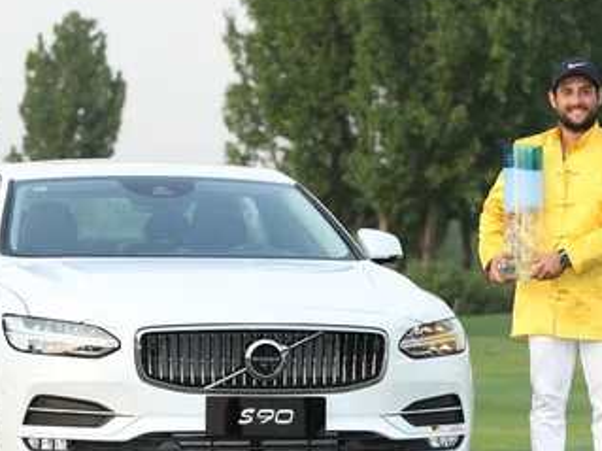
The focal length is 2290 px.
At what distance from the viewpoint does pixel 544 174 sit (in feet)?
34.6

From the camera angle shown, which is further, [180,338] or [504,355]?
[504,355]

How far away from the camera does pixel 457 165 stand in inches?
2672

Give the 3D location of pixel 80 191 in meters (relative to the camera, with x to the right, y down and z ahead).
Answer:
(-1.13, -0.17, 11.76)

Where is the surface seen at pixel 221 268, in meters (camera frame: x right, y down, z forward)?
(-0.37, 0.20, 10.79)

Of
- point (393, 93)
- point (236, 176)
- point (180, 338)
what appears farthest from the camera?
point (393, 93)

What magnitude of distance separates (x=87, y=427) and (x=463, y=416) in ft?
5.75

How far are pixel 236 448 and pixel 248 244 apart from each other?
1764mm

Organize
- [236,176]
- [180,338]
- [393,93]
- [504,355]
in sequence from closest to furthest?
1. [180,338]
2. [236,176]
3. [504,355]
4. [393,93]

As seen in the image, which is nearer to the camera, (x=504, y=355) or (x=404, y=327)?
(x=404, y=327)

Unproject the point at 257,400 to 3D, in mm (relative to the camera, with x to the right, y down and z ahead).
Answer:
(-189, 765, 9965)

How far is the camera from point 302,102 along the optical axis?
72.3 metres

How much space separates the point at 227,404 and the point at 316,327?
1.72ft

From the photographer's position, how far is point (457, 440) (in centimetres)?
1045

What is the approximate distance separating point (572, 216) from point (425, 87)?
193 ft

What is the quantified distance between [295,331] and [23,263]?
1.61m

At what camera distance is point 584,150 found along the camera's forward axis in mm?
10510

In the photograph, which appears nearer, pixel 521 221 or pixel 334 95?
pixel 521 221

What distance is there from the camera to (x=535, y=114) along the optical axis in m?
70.6

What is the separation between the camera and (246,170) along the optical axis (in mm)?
12414

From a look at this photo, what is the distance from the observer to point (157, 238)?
37.4 ft

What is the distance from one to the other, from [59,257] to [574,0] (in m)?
57.1

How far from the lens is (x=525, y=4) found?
65.8 meters
